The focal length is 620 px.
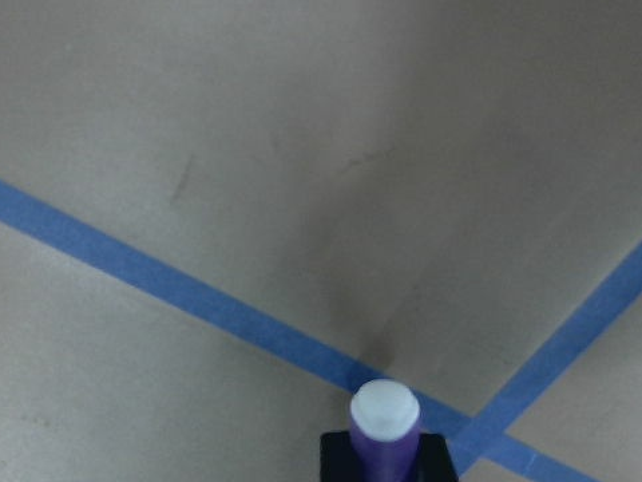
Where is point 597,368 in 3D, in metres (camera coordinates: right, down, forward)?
(0.071, 0.033, 0.158)

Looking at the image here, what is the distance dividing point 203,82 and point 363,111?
0.109 feet

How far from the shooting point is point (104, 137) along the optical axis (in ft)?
0.440

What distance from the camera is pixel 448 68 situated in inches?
4.90

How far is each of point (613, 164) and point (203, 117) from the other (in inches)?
3.46

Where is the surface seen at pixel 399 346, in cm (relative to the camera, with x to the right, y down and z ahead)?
(2.0, 2.7, 15.7)

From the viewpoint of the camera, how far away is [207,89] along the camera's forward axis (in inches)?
5.06

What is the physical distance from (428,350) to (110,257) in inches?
3.21

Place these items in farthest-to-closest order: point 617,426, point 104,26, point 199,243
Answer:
1. point 617,426
2. point 199,243
3. point 104,26

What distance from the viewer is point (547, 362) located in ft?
0.518

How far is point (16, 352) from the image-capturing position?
6.41 inches

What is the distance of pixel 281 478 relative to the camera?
7.13 inches

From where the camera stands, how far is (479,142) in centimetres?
13.2

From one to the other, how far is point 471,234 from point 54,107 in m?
0.095

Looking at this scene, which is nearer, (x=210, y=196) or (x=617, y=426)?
(x=210, y=196)

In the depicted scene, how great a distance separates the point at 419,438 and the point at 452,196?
57 millimetres

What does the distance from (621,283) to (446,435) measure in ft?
0.205

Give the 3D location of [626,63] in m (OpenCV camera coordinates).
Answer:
(0.061, -0.035, 0.122)

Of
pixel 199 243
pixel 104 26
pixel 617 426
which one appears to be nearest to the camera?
pixel 104 26

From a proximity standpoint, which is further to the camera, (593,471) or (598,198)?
(593,471)

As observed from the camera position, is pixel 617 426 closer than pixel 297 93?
No

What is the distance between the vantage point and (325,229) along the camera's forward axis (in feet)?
0.468

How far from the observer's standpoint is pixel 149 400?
0.554 feet
